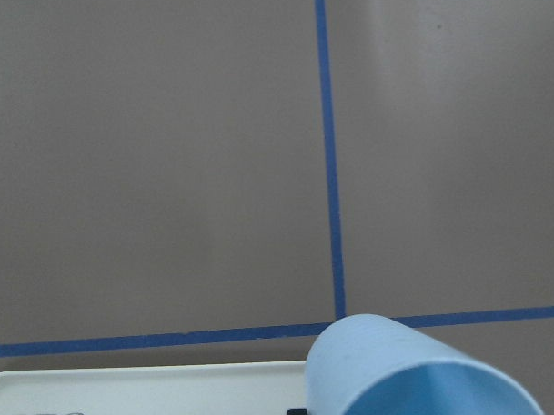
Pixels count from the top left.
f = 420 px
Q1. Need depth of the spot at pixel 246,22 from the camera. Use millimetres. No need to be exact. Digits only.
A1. 408

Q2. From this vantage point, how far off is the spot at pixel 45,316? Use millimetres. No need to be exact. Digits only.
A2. 349

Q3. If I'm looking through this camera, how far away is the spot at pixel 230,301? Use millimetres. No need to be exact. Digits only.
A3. 362

